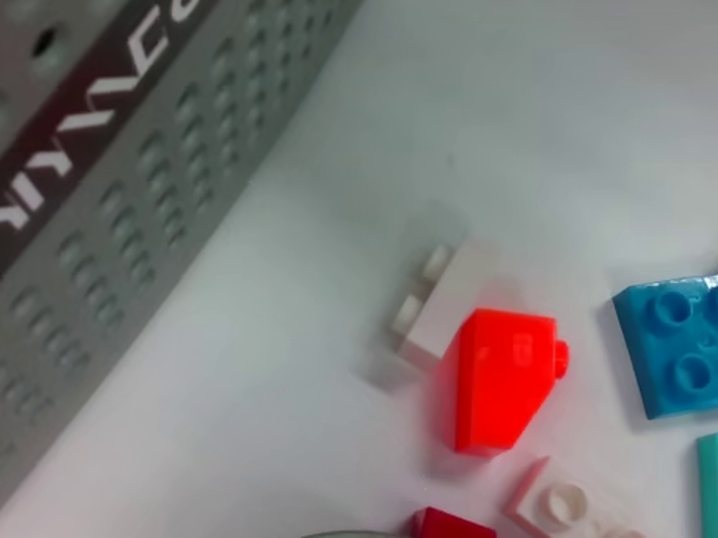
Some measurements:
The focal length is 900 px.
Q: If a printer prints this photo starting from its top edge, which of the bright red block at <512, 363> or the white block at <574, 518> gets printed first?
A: The bright red block
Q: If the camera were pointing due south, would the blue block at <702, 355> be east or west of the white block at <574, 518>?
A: West
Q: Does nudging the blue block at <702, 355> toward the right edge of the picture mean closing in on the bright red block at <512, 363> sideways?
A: No
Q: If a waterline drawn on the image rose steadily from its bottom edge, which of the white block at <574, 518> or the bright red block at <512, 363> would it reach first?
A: The white block
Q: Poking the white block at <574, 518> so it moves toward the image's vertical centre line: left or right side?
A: Right
